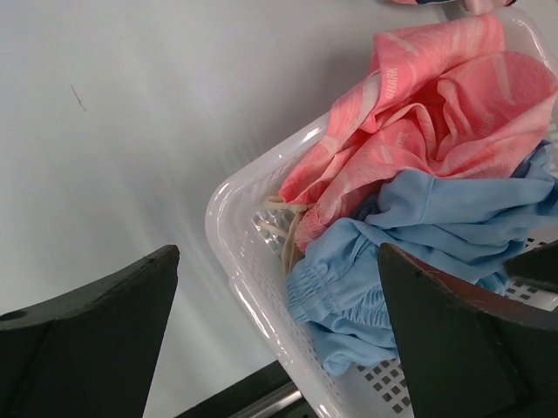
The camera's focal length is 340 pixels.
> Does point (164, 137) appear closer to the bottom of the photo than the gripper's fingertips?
no
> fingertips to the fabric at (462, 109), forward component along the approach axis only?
6.1 inches
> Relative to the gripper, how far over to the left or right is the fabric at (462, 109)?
5.8 inches to the right
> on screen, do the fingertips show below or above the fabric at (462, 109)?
below
